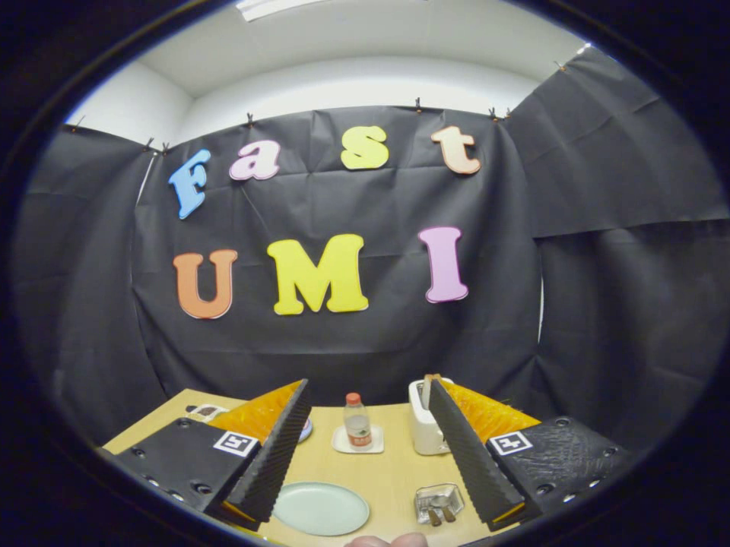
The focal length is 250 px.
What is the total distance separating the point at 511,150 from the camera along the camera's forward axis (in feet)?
2.40

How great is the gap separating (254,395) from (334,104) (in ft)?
4.64

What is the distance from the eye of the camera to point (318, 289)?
2.568 ft

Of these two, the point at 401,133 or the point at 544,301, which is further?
the point at 401,133

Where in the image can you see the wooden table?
[391, 472]

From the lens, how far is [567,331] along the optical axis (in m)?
0.58

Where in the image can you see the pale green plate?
(322, 508)

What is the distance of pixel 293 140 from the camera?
78.8 cm

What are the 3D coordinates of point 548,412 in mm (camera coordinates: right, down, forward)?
(709, 622, 579)

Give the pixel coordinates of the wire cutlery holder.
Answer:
[438,503]

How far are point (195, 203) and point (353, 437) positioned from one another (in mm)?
1062

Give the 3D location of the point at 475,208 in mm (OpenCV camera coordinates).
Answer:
(378, -259, 755)

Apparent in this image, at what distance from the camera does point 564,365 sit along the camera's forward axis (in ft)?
1.86

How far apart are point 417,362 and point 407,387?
0.12m

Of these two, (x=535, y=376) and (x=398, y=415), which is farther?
(x=535, y=376)

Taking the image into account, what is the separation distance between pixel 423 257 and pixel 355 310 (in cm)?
29.3

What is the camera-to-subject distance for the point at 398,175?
782mm

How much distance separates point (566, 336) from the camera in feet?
1.93

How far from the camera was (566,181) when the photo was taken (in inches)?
20.59

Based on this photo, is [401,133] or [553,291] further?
[401,133]
